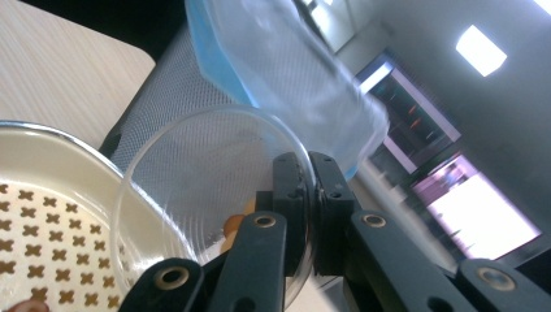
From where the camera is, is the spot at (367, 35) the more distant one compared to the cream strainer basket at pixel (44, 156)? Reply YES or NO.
YES

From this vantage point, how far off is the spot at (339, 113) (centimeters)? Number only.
21.0

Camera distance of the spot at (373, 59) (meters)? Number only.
3.605

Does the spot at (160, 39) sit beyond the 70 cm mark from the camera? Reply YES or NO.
YES

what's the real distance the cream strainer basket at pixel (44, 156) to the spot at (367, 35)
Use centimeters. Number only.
404.5

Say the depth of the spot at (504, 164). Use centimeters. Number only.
311.5

